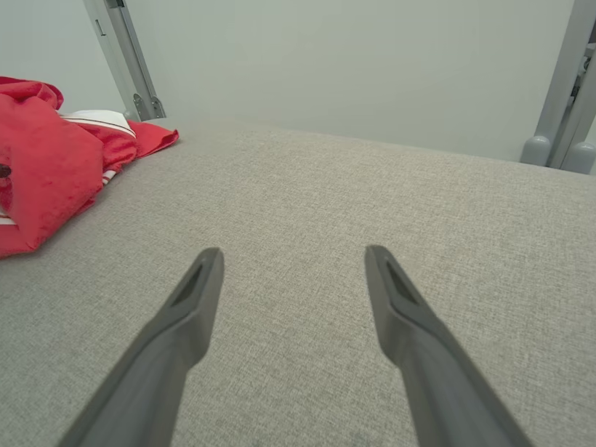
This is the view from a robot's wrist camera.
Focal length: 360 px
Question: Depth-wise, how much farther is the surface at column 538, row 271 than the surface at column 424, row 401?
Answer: 162 millimetres.

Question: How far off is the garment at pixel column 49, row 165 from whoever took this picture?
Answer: 310 millimetres.

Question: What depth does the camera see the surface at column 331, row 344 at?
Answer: 205 millimetres.

